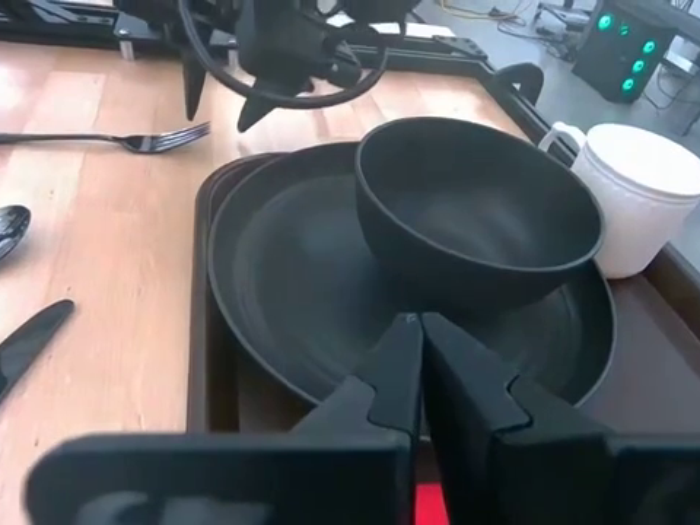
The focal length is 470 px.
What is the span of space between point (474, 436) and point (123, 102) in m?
0.47

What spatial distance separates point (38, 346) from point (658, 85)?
390.3 centimetres

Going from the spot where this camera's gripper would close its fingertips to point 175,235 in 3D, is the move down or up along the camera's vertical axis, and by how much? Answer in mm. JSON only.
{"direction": "up", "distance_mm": 36}

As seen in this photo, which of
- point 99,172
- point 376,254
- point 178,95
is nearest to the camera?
point 376,254

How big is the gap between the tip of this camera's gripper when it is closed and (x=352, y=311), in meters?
0.19

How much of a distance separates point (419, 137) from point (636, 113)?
3292mm

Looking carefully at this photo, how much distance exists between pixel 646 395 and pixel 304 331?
21.4 cm

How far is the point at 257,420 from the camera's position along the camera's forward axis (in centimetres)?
23.8

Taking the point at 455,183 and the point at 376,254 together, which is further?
the point at 455,183

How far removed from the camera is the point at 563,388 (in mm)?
254

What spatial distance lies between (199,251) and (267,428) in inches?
4.53

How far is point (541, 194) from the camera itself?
0.31m

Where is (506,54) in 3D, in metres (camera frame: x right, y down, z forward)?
(1.114, -1.473, 3.253)

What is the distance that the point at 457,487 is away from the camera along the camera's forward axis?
0.08 m

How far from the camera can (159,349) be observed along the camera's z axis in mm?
262

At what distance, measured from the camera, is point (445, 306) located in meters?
0.26

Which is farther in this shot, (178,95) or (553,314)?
(178,95)

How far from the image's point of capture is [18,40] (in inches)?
19.30

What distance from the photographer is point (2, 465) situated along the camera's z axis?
0.691 feet

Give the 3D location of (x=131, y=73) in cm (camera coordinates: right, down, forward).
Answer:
(-21.7, -18.9, 48.2)

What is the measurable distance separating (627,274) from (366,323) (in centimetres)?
20.7

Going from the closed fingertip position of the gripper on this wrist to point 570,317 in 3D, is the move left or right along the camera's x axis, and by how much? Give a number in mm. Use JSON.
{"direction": "right", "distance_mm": 125}

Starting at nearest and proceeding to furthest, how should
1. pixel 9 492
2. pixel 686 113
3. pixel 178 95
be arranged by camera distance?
pixel 9 492, pixel 178 95, pixel 686 113

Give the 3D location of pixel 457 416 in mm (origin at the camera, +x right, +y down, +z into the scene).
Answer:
(18, 25, 77)

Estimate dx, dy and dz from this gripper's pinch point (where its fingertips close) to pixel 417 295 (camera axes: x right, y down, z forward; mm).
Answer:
(21, 0, 156)

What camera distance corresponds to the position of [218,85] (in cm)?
49.1

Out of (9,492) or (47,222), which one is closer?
(9,492)
